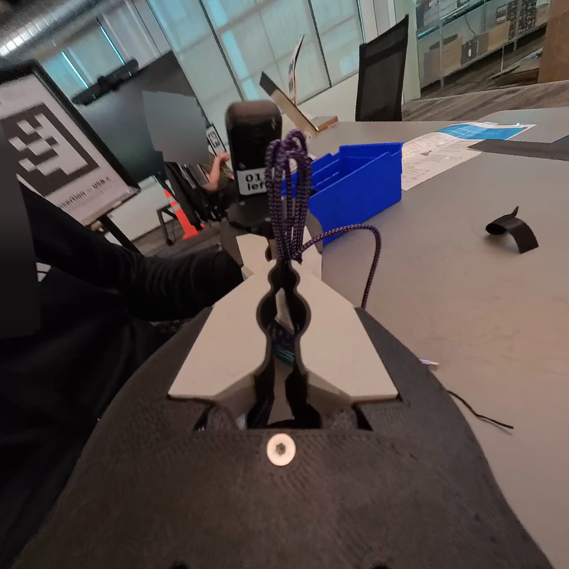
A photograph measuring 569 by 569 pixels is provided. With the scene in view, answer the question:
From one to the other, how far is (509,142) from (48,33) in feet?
17.133

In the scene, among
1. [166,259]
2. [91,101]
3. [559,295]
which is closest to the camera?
[559,295]

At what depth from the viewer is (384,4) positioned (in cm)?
359.4

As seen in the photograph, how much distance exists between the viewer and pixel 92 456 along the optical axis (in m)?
0.051

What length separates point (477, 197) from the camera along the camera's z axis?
380 mm

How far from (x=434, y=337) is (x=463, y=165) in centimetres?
42.1

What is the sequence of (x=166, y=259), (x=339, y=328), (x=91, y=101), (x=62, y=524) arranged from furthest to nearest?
(x=91, y=101) → (x=166, y=259) → (x=339, y=328) → (x=62, y=524)

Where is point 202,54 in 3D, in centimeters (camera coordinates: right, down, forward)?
(-131.2, -370.3, 383.6)

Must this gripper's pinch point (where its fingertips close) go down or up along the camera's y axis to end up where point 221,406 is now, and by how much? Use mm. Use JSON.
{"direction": "down", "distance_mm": 47}

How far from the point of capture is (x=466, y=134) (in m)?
0.574

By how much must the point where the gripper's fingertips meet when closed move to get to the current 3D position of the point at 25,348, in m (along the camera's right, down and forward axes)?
(-0.210, 0.066, 0.041)

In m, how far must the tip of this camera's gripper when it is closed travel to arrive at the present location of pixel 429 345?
0.183

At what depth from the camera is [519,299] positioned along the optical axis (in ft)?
0.768

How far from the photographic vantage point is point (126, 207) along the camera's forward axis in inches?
168.59

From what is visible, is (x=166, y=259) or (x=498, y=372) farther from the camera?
(x=166, y=259)

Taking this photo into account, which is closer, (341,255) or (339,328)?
(339,328)

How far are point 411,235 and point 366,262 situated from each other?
85 mm

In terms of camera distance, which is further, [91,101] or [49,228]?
[91,101]

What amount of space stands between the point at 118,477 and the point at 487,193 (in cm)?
51.8

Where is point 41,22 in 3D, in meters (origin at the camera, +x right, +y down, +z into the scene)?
(-2.967, -3.206, 2.920)

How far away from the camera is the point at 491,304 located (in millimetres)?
242

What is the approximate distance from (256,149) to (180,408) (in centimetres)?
20.3

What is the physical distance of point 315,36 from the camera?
3.923 m

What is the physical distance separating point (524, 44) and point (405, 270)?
6.047 metres

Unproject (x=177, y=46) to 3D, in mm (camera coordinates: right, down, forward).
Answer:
(-1676, -3730, 3735)

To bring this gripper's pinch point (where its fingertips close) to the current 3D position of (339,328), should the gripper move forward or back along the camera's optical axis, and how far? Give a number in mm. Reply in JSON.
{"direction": "back", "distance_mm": 67}

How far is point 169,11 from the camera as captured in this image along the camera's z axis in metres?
3.525
